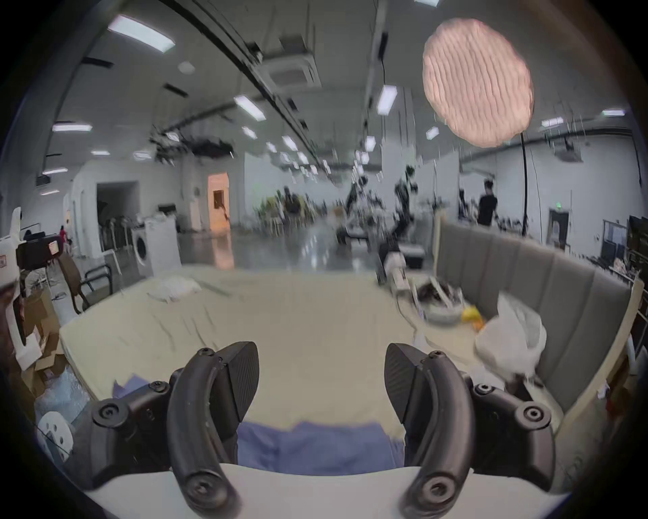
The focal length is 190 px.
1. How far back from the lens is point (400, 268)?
About 0.94 metres
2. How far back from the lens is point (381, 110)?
About 3.77 metres
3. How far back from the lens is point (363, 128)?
About 6.36 metres
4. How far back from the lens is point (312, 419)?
About 0.32 metres
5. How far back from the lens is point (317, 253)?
About 3.70 metres
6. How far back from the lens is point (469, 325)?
About 0.59 metres
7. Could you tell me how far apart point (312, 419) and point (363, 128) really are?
About 8.36 metres
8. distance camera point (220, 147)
About 5.66 metres
